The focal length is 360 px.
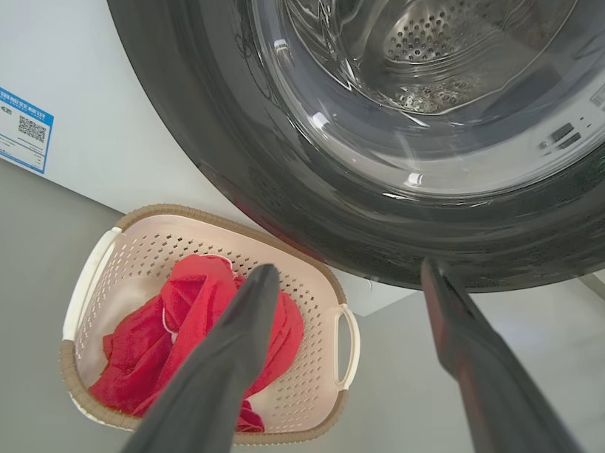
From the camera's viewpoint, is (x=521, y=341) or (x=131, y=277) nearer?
(x=131, y=277)

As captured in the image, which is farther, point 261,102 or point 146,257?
point 146,257

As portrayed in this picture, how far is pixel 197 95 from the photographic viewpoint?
299 mm

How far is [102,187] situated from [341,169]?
0.959 ft

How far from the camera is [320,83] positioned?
1.061 feet

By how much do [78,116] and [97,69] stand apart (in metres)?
0.067

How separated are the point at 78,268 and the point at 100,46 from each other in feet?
0.864

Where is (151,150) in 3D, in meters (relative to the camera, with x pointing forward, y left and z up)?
(0.400, 0.155, 0.079)

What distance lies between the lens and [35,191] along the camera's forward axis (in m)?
0.473

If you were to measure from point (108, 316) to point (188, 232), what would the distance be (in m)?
0.118

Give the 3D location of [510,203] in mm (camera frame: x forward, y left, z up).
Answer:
(316, -195, 21)

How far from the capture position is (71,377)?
298 millimetres

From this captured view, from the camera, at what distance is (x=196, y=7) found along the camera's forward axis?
0.250m

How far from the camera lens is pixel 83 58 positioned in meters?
0.322

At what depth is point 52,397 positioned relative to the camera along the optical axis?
39.1cm

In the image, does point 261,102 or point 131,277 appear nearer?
point 261,102

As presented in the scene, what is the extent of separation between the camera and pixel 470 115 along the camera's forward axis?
339 mm
